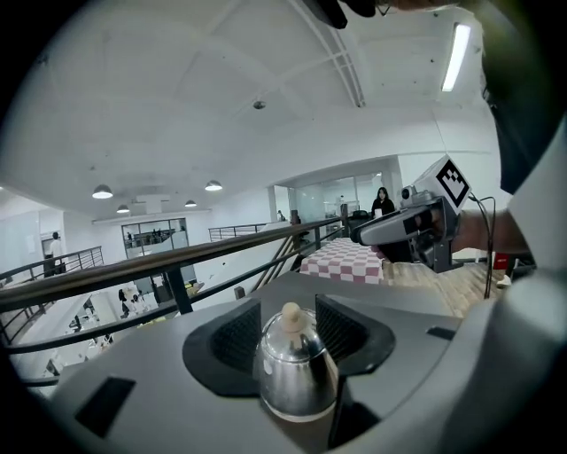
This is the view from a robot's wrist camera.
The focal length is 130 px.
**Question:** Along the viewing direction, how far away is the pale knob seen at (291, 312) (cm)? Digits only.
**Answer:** 15

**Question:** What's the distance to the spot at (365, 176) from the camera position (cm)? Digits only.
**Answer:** 407

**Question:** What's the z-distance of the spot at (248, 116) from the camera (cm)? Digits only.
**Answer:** 251

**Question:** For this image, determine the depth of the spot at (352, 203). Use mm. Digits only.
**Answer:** 4452

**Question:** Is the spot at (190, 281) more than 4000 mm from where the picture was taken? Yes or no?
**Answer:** yes

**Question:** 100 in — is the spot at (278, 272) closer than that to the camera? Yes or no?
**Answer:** no

